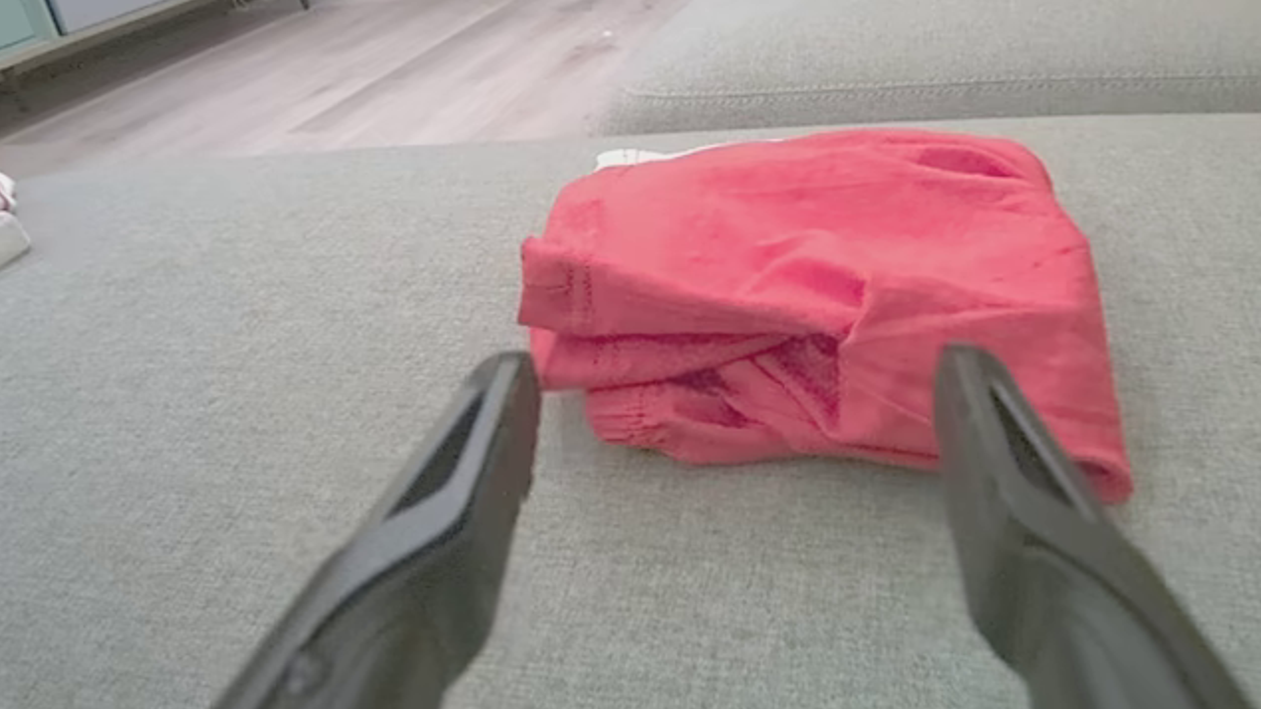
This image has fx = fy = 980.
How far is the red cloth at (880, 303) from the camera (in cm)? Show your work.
Actual span ≈ 14.4 cm
Endpoints: (523, 270), (1102, 324)
Span in the image = √((1102 - 523)² + (324 - 270)²) = 582 px
Distance = focal length · actual span / span in the image = 980 · 14.4 / 582 = 24.2 cm
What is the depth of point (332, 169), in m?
0.52
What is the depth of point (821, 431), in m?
0.24
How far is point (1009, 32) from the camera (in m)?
0.69
